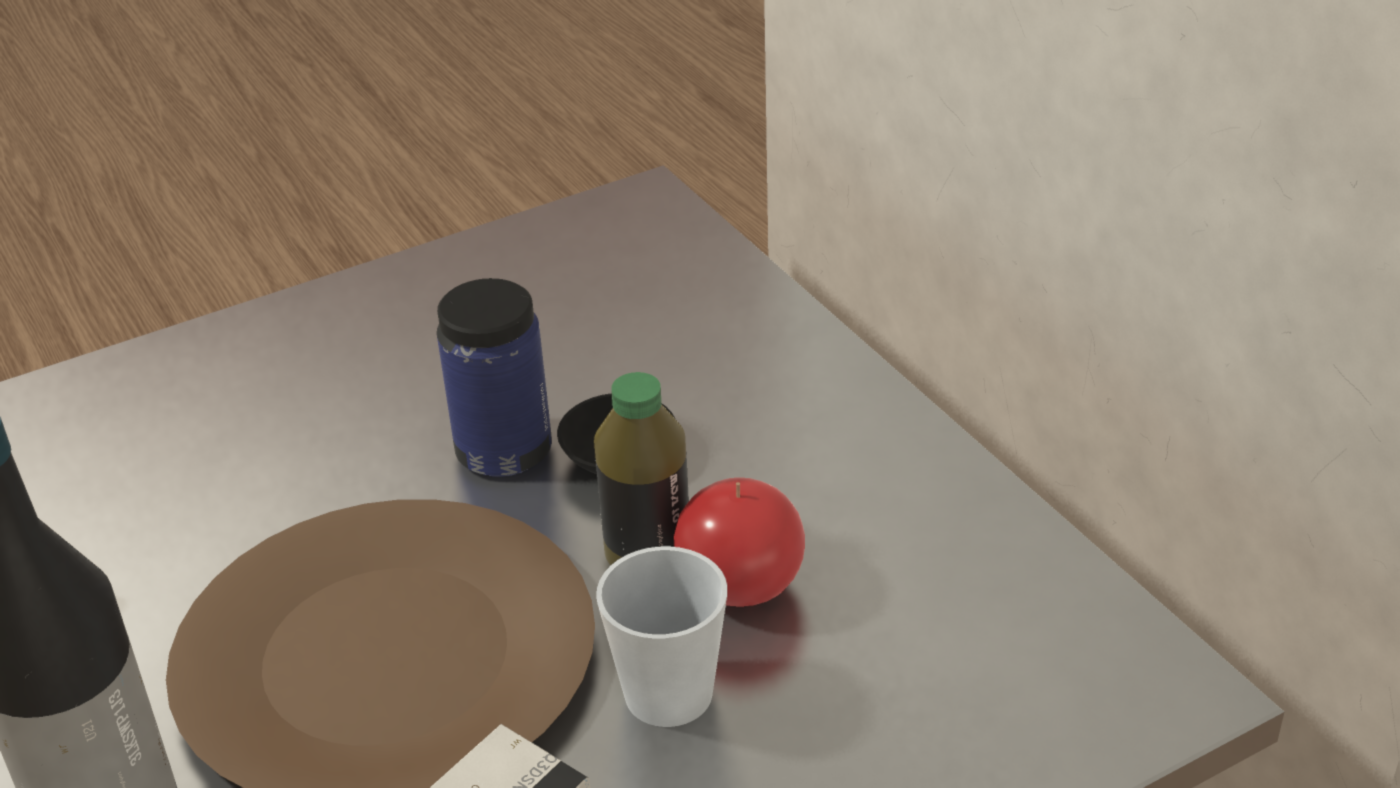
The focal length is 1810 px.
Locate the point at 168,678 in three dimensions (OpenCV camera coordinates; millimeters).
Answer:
(-318, 170, 1083)

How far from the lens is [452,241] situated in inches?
58.28

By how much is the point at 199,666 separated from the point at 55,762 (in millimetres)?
195

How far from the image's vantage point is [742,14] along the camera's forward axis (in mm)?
3725

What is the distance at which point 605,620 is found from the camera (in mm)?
1015

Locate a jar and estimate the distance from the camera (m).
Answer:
(494, 377), 1.184 m

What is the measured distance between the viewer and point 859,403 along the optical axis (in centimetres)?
129.3

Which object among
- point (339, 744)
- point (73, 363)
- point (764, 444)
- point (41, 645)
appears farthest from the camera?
point (73, 363)

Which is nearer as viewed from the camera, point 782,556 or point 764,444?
point 782,556

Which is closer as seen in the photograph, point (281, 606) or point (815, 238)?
point (281, 606)

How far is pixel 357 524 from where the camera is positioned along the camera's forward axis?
3.904 feet

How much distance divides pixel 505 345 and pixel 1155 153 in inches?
17.17

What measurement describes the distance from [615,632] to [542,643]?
0.341 ft

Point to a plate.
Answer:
[378,646]

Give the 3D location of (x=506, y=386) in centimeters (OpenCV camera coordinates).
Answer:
(-12.7, -0.5, 119.1)

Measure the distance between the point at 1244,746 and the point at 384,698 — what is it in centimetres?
50.6

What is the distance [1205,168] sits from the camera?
44.15 inches

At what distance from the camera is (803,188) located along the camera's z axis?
1.59m

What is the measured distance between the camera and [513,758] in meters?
0.95
